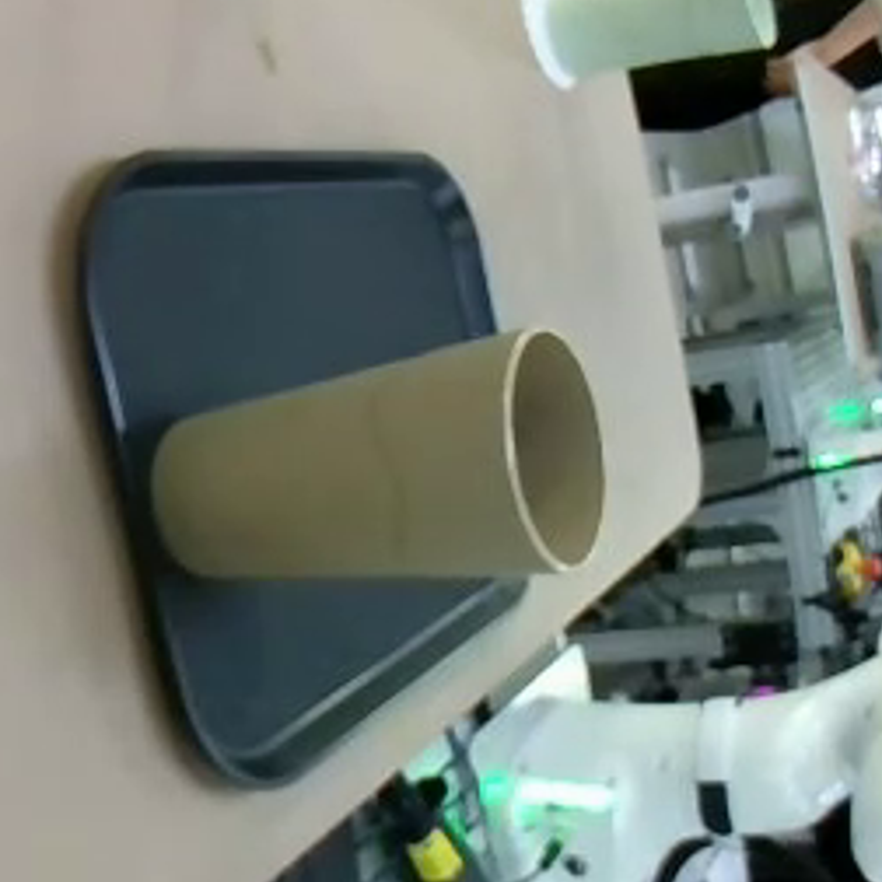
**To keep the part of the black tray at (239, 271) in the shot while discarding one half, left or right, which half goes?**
right

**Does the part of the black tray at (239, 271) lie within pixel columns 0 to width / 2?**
yes

